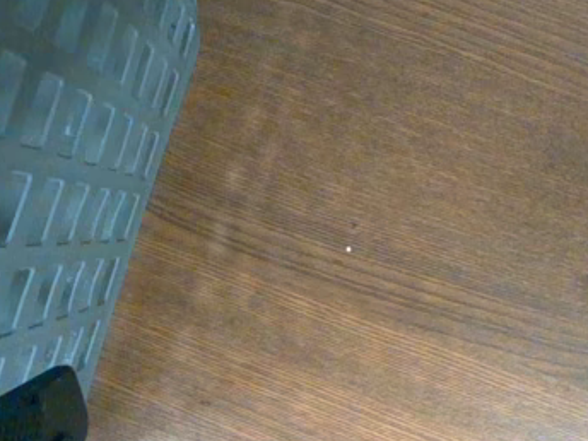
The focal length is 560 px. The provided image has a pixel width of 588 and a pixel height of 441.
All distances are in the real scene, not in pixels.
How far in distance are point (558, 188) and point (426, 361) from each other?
0.447 feet

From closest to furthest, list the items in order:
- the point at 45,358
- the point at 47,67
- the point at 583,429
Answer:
the point at 47,67 → the point at 45,358 → the point at 583,429

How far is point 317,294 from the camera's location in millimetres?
355

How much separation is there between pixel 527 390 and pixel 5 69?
1.026 feet

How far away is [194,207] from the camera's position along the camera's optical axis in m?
0.373

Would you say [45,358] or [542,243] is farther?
[542,243]

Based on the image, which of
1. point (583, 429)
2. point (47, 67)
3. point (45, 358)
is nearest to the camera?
point (47, 67)

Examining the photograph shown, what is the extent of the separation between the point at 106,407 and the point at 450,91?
30.0cm

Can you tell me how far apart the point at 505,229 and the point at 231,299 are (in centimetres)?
17.9

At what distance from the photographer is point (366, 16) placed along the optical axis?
361 mm

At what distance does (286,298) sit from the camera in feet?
1.176

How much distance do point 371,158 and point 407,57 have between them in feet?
0.233

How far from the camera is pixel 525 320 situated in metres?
0.330

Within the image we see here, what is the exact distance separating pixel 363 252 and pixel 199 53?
17.3 centimetres

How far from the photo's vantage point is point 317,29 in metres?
0.367

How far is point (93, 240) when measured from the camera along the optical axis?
1.010 ft

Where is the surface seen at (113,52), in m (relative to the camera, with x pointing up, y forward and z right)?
(0.077, 0.261, -0.081)

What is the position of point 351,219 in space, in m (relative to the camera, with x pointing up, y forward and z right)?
(0.001, 0.354, 0.038)

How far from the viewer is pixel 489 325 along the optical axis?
0.334 meters

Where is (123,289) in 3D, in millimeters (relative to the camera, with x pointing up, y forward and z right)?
(-44, 378, -108)

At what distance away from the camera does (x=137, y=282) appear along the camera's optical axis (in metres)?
0.377

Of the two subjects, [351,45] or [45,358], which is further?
[351,45]

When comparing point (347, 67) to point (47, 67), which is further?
point (347, 67)
